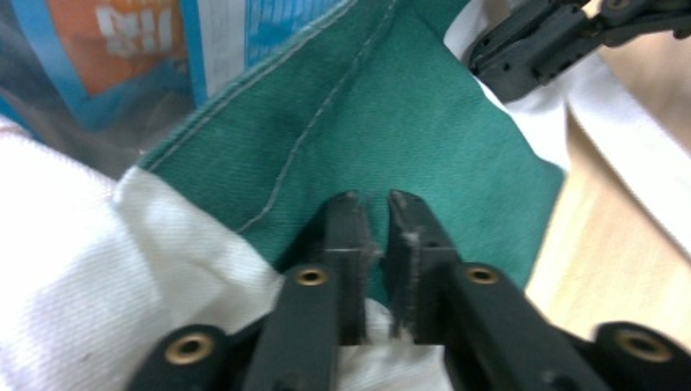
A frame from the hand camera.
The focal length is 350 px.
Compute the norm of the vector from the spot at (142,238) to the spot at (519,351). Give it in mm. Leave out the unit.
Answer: 69
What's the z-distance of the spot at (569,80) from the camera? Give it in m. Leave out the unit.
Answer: 0.196
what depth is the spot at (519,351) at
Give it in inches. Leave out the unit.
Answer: 1.9
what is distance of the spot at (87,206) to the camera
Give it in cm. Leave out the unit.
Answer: 6.7
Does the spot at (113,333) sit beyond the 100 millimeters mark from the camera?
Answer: Nope
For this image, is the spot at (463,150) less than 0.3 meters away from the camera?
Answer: Yep
